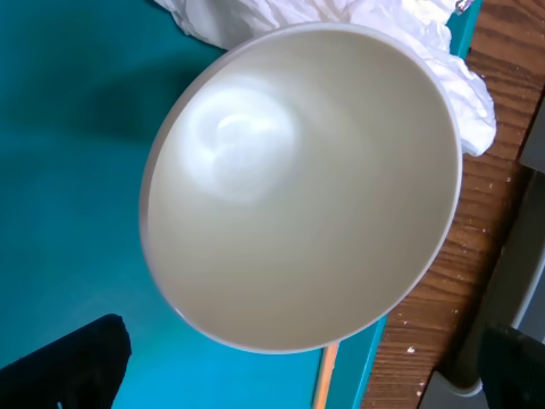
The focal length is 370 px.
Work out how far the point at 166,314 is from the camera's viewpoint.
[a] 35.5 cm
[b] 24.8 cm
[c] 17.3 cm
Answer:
c
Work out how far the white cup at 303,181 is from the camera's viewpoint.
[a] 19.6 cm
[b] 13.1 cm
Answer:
b
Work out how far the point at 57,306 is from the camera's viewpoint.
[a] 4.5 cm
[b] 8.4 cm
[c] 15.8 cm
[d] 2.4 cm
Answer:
c
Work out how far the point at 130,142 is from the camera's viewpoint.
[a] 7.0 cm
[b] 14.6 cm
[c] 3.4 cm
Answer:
b
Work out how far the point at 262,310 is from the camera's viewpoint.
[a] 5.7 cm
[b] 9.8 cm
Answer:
b
